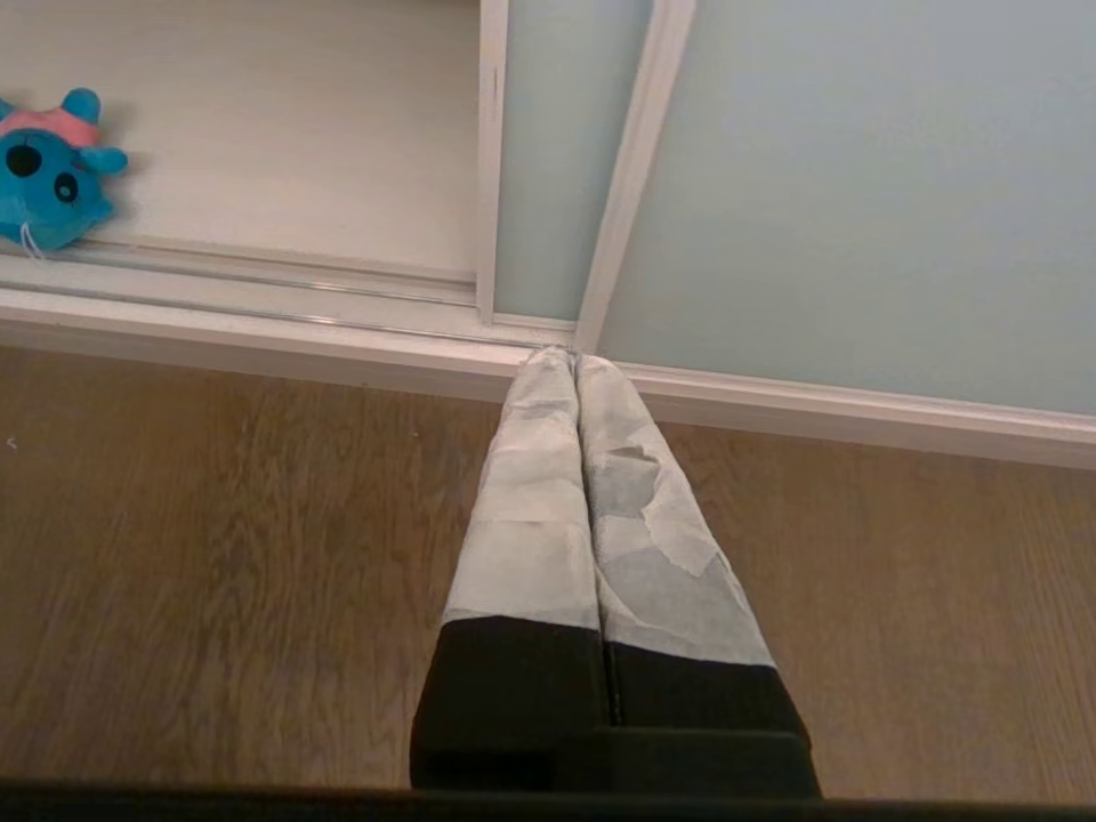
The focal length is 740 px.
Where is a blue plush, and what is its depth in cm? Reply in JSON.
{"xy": [33, 198], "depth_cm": 69.5}
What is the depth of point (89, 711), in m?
0.644
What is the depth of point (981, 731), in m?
0.706
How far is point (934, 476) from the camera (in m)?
0.808
